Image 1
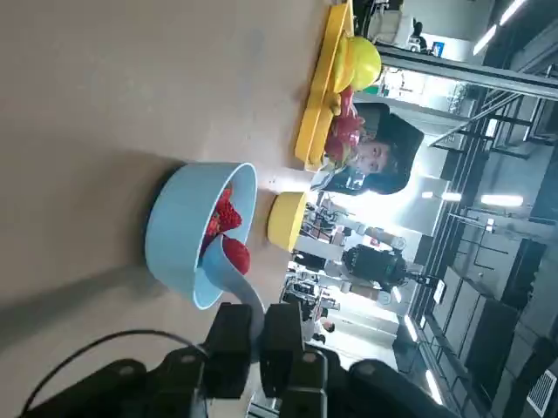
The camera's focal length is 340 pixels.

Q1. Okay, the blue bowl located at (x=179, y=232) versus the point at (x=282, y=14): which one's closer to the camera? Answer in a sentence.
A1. Comparing the blue bowl located at (x=179, y=232) with the point at (x=282, y=14), the nearer to the camera is the blue bowl located at (x=179, y=232).

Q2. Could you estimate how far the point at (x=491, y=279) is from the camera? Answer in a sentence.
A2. Seen from the camera, the point at (x=491, y=279) lies at a depth of 5.71 metres.

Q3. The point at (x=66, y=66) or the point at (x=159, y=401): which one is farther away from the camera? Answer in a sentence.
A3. Between the point at (x=66, y=66) and the point at (x=159, y=401), the greater distance from the camera belongs to the point at (x=66, y=66).

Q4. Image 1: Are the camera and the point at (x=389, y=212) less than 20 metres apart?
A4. yes

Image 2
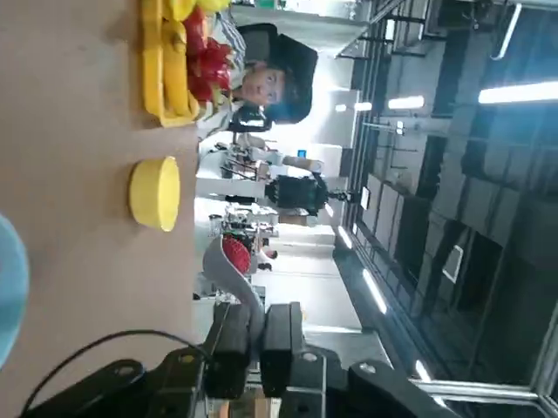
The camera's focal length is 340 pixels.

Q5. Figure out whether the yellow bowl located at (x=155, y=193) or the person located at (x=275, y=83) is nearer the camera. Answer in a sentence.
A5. In the depth comparison of the person located at (x=275, y=83) and the yellow bowl located at (x=155, y=193), the closer one is the yellow bowl.

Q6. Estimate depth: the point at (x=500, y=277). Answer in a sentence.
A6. The camera depth at the point at (x=500, y=277) is 3.55 metres.

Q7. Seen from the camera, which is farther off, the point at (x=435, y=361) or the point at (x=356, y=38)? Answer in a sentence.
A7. Comparing the point at (x=435, y=361) with the point at (x=356, y=38), the object at greater depth is the point at (x=356, y=38).

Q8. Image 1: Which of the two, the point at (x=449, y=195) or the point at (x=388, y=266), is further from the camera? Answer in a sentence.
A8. Of the point at (x=449, y=195) and the point at (x=388, y=266), the one sitting further away is the point at (x=449, y=195).

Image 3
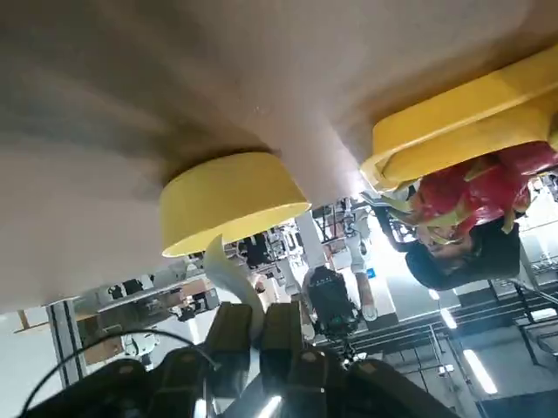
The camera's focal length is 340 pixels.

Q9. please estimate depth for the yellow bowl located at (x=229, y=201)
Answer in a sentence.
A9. The distance between the lens and the yellow bowl located at (x=229, y=201) is 0.21 metres.

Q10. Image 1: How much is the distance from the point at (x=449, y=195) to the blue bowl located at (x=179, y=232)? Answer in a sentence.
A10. As the crow flies, the point at (x=449, y=195) to the blue bowl located at (x=179, y=232) is 6.94 metres.

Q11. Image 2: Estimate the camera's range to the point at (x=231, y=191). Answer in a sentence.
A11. The camera depth at the point at (x=231, y=191) is 2.62 metres.

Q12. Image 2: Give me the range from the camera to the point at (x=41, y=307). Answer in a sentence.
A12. The depth of the point at (x=41, y=307) is 0.31 metres.

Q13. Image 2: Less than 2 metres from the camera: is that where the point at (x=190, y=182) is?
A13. yes

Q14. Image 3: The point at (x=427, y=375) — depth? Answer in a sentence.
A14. Along the camera's viewing axis, the point at (x=427, y=375) is 5.55 metres out.

